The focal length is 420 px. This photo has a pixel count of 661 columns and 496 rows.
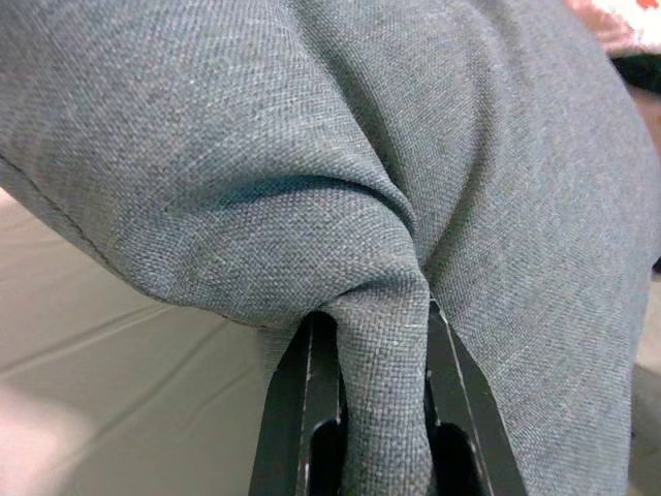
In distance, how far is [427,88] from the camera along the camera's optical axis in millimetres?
110

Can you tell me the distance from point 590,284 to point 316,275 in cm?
9.3

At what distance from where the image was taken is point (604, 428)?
0.366 ft

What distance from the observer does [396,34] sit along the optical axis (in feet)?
0.359

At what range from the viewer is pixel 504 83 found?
4.91 inches

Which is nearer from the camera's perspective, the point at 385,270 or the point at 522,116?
the point at 385,270

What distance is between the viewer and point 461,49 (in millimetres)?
120

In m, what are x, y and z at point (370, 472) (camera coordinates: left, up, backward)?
(-0.005, -0.034, -0.063)

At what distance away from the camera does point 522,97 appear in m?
0.127

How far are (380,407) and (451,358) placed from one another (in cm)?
1.9

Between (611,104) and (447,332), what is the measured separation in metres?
0.142

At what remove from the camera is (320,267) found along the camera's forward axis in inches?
2.89

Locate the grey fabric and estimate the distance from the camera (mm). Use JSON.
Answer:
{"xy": [384, 350], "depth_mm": 67}

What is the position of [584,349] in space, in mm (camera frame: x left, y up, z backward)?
(-68, -28, -115)

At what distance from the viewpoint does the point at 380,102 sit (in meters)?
0.102

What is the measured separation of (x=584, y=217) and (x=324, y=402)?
0.106 m

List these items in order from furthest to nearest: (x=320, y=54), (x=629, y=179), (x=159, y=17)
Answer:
(x=629, y=179) → (x=320, y=54) → (x=159, y=17)

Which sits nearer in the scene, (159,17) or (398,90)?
(159,17)
